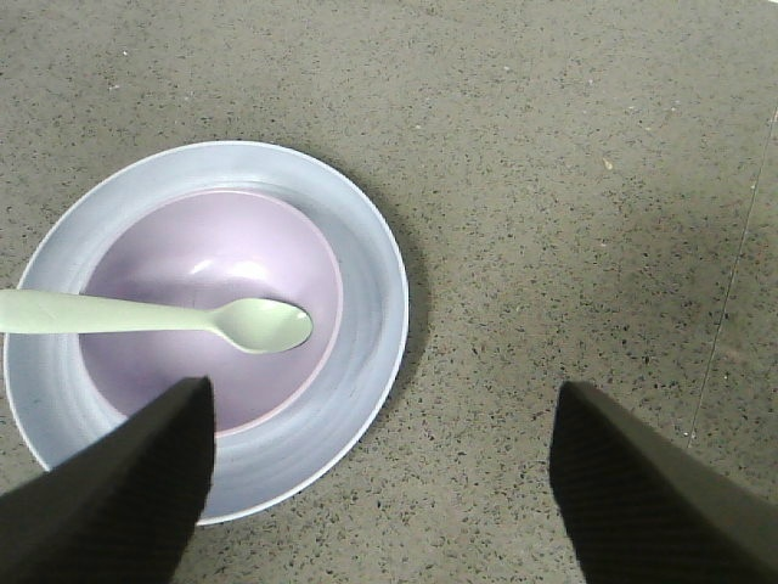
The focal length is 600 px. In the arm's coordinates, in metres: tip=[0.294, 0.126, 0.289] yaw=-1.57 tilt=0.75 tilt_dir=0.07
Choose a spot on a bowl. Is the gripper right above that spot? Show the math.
Bowl: at (274, 449)
Spot straight below the gripper: (405, 474)
Error right in the image ≈ -0.069 m
Error up in the image ≈ 0.011 m
Image right, in the arm's axes = (cos(yaw), sin(yaw)) = (cos(-1.57), sin(-1.57)) = (0.001, -1.000)
Image up, in the arm's axes = (-sin(yaw), cos(yaw)) = (1.000, 0.001)
Move = error right * image right + error up * image up = -0.069 * (0.001, -1.000) + 0.011 * (1.000, 0.001) = (0.011, 0.069) m
Target = tip + move = (0.294, 0.126) + (0.011, 0.069) = (0.305, 0.195) m
Distance to move = sqrt(0.011^2 + 0.069^2) = 0.070 m
Lined up (within 0.02 m)? 0.070 >= 0.02, so no
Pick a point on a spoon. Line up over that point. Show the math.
Spoon: at (258, 325)
Spot straight below the gripper: (405, 474)
Error right in the image ≈ -0.081 m
Error up in the image ≈ 0.076 m
Image right, in the arm's axes = (cos(yaw), sin(yaw)) = (cos(-1.57), sin(-1.57)) = (0.001, -1.000)
Image up, in the arm's axes = (-sin(yaw), cos(yaw)) = (1.000, 0.001)
Move = error right * image right + error up * image up = -0.081 * (0.001, -1.000) + 0.076 * (1.000, 0.001) = (0.076, 0.081) m
Target = tip + move = (0.294, 0.126) + (0.076, 0.081) = (0.370, 0.207) m
Distance to move = sqrt(0.076^2 + 0.081^2) = 0.111 m
Lined up to begin with (within 0.02 m)? 0.111 >= 0.02, so no
